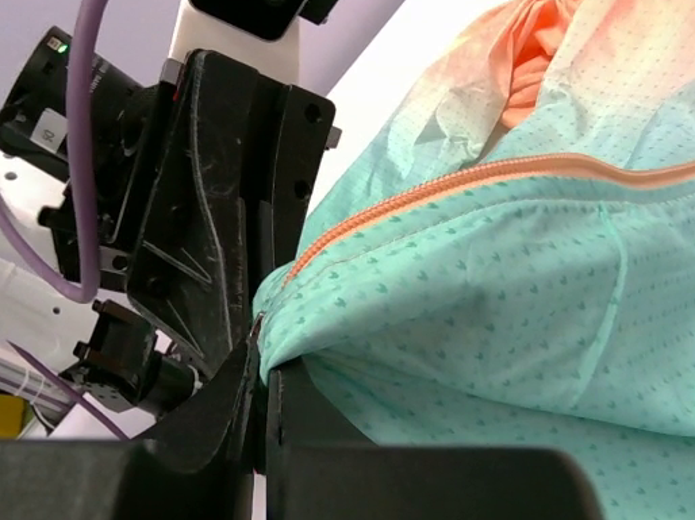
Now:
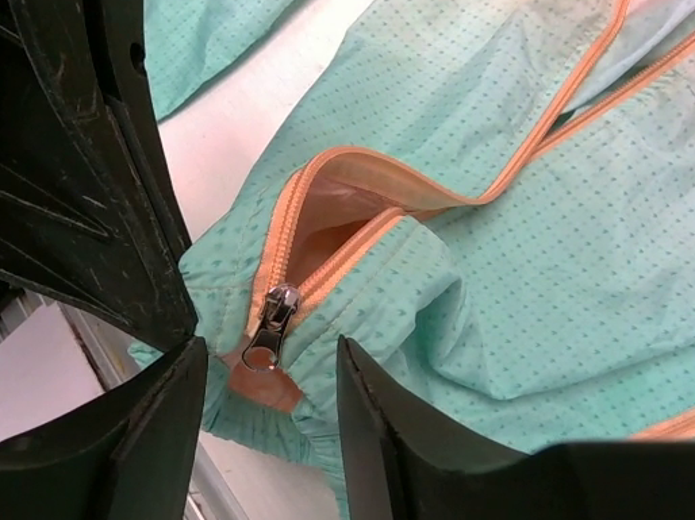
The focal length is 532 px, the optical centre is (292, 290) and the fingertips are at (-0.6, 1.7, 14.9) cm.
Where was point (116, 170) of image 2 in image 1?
[225, 232]
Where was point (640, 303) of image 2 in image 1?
out of view
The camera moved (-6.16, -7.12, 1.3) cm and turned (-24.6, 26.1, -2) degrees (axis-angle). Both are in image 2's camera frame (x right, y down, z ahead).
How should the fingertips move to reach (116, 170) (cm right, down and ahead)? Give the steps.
Same point in image 1: (225, 232)
Lens distortion: small
Without the rotation = (225, 232) rotated by (24.6, -26.1, 2) degrees = (-95, -84)
Shift in y = -84 - 170 = -254 px
Pixels from centre = -84 - 290 = -374 px
Depth = (focal length * move down - pixels from centre * move ahead) / shift = (532 * (-7.12) - (-374) * 1.3) / (-254) = (-3787.84 - (-486.2)) / (-254) = -3301.64 / (-254) = 13.0 cm
Right of the camera = (x - centre x) * depth / focal length = (116 - 292) * 13.0 / 532 = -4.3 cm
Down from the camera = (y - centre y) * depth / focal length = (170 - 290) * 13.0 / 532 = -2.9 cm
Offset = (right, down, depth) - fingertips = (-4.3, -2.9, 13.0) - (-0.6, 1.7, 14.9) = (-3.7, -4.6, -1.9) cm
Between the fingers? no
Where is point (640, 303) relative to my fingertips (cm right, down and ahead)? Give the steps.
Same point in image 1: out of view, so can't triangulate
Depth: about 25.4 cm
Right of the camera: about 16.8 cm
Down from the camera: about 0.6 cm
Offset = (right, down, depth) - fingertips = (16.8, 0.6, 25.4) - (-0.6, 1.7, 14.9) = (17.4, -1.1, 10.5) cm
Between the fingers? no
